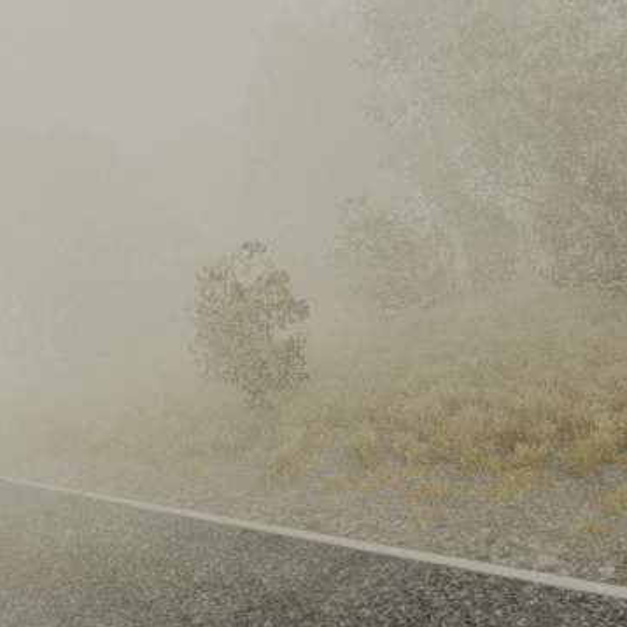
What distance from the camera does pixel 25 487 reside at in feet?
37.2

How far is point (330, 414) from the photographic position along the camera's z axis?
37.6 feet

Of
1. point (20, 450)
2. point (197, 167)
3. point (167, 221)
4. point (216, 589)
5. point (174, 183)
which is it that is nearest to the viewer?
point (216, 589)

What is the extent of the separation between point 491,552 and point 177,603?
10.5 feet

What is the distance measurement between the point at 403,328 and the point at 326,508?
11.2 metres

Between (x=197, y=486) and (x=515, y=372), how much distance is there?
19.8 ft

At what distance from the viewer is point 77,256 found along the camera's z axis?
27759 mm

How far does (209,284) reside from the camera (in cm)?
1310

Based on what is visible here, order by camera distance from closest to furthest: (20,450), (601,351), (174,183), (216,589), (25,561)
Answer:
(216,589) < (25,561) < (601,351) < (20,450) < (174,183)

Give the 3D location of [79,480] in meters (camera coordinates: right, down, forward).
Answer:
(-4.85, 3.48, 11.43)

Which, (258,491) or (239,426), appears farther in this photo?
(239,426)

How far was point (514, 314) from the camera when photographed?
16.4m

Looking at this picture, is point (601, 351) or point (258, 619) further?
point (601, 351)

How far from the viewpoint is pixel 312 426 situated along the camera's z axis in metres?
10.4

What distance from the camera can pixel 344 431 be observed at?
10.3 meters

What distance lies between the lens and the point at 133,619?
17.9ft

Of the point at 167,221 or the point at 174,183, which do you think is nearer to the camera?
the point at 167,221

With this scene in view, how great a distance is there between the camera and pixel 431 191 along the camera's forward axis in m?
21.0

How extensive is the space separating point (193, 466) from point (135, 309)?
2023 cm

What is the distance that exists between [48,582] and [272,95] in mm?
32495

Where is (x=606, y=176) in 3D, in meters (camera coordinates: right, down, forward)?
(7.08, -3.30, 13.79)

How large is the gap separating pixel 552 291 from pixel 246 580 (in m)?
15.5

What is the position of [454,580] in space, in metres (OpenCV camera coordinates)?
(1.27, 2.41, 4.97)
